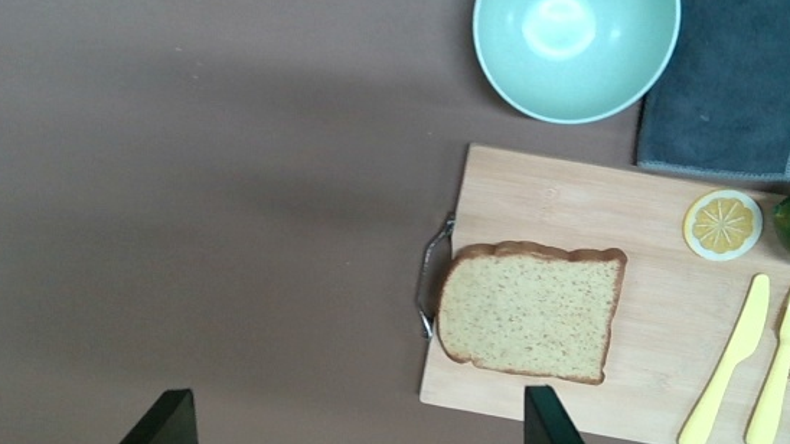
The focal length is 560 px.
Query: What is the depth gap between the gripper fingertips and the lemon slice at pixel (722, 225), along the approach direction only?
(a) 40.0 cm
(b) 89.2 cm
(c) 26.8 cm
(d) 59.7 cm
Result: c
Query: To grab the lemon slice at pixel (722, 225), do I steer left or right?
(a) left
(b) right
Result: b
